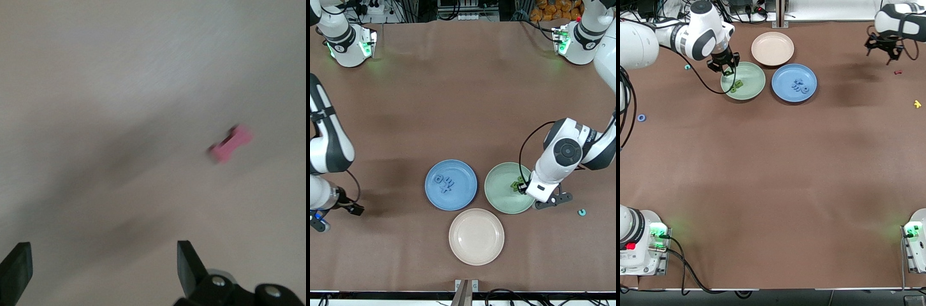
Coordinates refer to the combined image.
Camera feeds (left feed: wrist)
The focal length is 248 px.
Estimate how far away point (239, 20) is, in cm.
19.5
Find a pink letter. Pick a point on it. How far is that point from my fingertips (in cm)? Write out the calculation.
Where the fingertips would meet: pixel (105, 243), depth ≈ 16.4 cm
Pink letter: pixel (229, 143), depth ≈ 20.9 cm
Forward = object depth − fingertip depth = 20.9 − 16.4 = 4.5 cm
Right of the fingertips ≈ 10.3 cm
Down from the fingertips ≈ -6.9 cm
Distance = √(forward² + right² + down²) = √(4.5² + 10.3² + (-6.9)²) = 13.2 cm
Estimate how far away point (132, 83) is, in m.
0.205
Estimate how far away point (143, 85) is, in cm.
20.5
